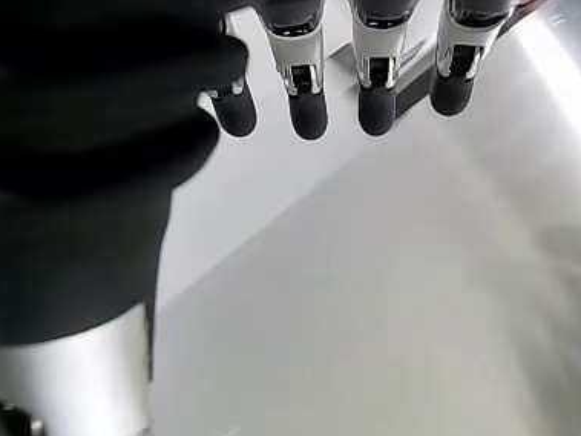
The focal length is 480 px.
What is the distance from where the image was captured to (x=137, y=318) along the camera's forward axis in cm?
6.7

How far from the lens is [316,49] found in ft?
0.545

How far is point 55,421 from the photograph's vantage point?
0.216 feet

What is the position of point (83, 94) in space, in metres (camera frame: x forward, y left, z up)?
(0.044, 0.018, 0.011)

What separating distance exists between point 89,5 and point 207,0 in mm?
13

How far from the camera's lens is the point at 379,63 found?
0.161 meters

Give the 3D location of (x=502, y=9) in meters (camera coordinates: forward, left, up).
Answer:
(0.108, -0.049, 0.049)

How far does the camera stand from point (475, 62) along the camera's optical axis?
0.484ft

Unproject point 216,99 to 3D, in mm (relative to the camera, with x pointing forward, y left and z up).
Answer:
(198, 30, 48)

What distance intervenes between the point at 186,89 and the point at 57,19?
1.4 centimetres

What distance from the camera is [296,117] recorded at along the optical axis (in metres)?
0.204

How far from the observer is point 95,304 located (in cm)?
5.7

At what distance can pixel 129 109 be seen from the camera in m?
0.049

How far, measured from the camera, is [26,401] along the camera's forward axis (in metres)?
0.062
